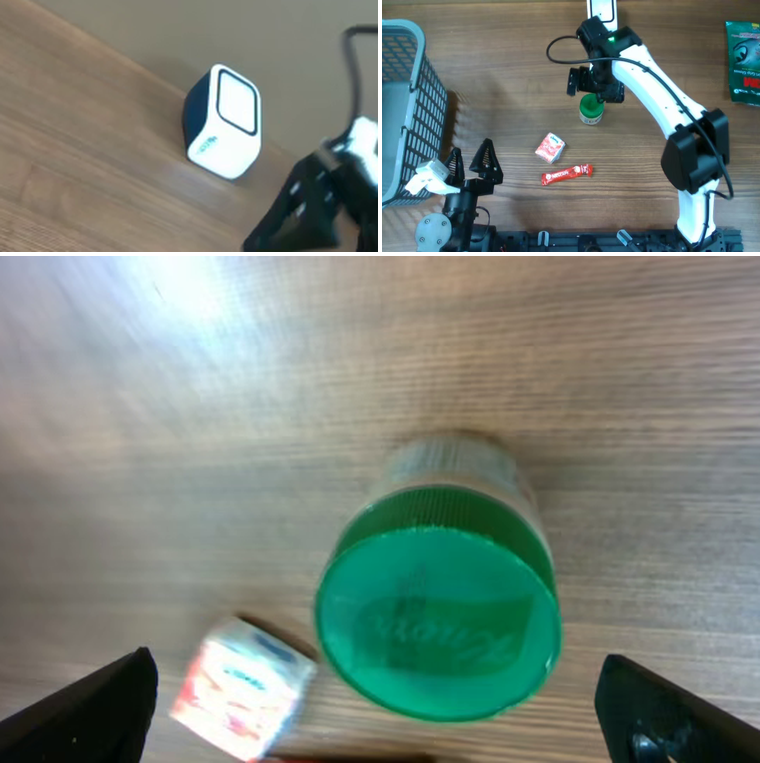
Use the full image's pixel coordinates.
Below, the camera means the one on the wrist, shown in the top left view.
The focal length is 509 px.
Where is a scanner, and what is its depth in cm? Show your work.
Position in the image: (224, 122)
Opposite edges: (222, 65), (222, 177)
Size in pixels = 177 - 65 = 112 px
Physical size: about 14.7 cm
Distance from the camera = focal length * physical size / size in pixels = 509 * 14.7 / 112 = 66.8 cm
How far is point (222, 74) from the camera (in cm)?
67.7
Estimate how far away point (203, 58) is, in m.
0.733
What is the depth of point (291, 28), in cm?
70.3
